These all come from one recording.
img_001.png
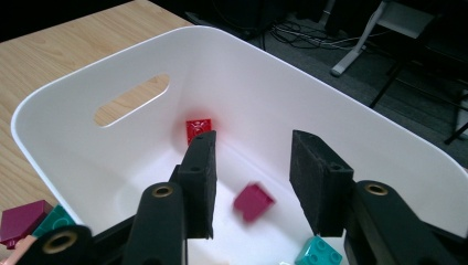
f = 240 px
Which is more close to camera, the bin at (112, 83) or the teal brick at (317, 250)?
bin
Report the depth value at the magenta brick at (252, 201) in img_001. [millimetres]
260
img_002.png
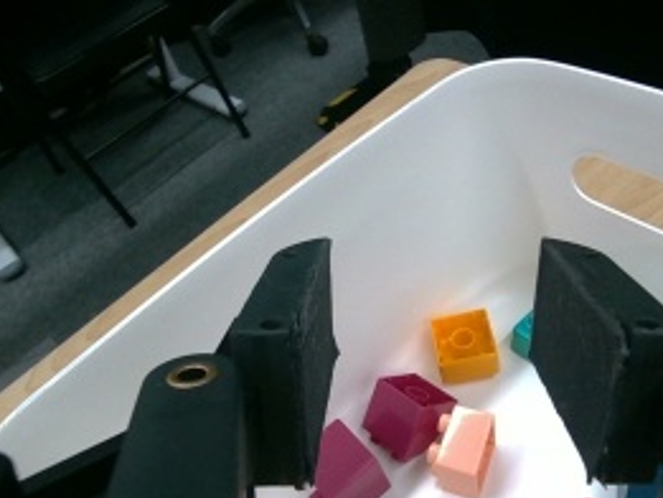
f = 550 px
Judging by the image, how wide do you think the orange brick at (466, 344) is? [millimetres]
34
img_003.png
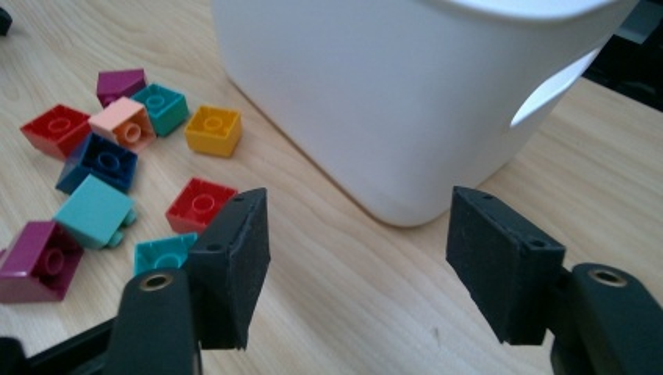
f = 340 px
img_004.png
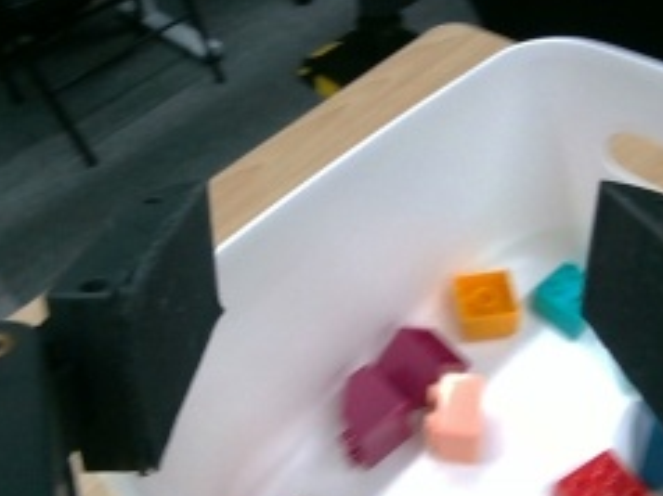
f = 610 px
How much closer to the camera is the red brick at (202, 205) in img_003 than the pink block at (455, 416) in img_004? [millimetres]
71
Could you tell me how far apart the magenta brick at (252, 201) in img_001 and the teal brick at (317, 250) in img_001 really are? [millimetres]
78
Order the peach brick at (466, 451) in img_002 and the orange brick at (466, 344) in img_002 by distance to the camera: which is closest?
peach brick
